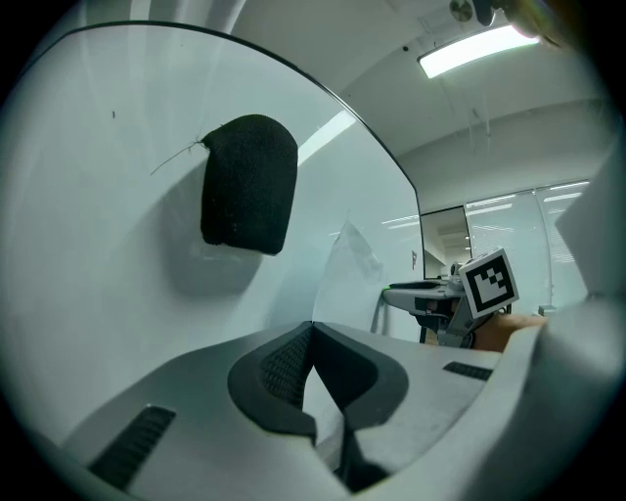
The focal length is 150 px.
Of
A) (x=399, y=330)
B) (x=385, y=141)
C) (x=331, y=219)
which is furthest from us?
(x=385, y=141)

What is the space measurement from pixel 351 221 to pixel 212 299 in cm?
18.9

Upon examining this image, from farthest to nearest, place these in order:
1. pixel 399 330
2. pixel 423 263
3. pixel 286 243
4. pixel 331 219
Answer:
pixel 423 263 → pixel 399 330 → pixel 331 219 → pixel 286 243

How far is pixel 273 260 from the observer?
0.13m

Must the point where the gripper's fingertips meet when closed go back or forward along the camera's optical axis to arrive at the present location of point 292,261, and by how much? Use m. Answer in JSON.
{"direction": "forward", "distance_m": 0.031}

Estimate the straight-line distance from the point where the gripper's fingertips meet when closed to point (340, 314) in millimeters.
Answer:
76

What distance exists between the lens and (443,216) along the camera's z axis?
1.97 meters

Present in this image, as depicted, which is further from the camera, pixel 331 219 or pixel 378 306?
pixel 378 306

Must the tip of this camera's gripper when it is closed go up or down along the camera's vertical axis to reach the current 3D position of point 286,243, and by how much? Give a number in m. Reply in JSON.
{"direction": "up", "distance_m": 0.060}

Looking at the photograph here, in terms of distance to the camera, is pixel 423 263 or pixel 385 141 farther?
pixel 385 141

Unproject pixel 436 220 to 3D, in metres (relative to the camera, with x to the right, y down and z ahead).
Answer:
(2.154, -0.522, 2.118)

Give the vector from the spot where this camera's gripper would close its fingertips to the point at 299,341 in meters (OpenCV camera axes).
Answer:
(-0.017, 0.006, -0.024)

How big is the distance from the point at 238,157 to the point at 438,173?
301.9 cm

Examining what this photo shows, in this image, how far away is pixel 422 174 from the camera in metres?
2.06

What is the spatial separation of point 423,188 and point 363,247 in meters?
2.81

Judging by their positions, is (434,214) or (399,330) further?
(434,214)

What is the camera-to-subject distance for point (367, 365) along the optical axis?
58 mm

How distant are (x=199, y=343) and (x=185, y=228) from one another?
0.282 feet

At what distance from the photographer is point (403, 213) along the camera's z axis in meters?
0.38

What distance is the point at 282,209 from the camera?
98 mm

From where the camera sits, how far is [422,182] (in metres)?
2.09

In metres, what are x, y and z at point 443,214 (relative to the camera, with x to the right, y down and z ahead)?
(2.143, -0.589, 1.936)

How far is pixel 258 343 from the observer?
72 millimetres

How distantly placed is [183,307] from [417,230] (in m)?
0.62

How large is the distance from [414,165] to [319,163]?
303.3 cm

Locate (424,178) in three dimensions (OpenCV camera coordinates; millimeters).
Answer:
(1917, -1239, 2037)

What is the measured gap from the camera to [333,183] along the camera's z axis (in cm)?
19.0
